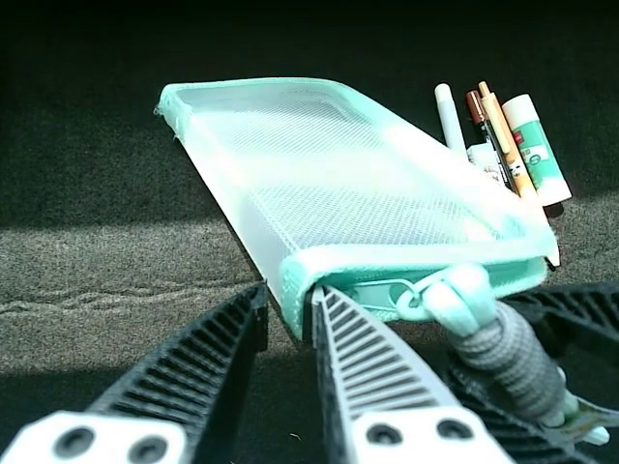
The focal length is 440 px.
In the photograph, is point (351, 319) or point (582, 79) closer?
point (351, 319)

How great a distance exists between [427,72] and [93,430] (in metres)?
0.345

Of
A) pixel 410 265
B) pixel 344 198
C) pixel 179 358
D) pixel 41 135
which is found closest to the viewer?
pixel 179 358

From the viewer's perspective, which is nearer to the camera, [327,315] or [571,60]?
[327,315]

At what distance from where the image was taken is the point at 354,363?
10.1cm

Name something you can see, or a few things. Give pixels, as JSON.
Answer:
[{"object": "mint mesh pouch", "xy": [329, 173]}]

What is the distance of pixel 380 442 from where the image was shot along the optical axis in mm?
77

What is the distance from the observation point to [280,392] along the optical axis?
0.278 meters

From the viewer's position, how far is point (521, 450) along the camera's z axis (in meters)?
0.104

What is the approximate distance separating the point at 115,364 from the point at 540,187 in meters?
0.318

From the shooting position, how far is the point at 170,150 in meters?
0.320

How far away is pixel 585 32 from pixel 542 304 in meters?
0.338

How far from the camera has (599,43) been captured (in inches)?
14.31

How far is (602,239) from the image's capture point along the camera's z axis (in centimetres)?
31.5

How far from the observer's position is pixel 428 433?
76mm

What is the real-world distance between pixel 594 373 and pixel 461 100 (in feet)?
0.710

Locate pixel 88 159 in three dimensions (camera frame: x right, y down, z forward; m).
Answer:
(-0.160, -0.056, 0.315)

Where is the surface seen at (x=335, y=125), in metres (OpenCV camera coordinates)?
(0.015, -0.071, 0.277)
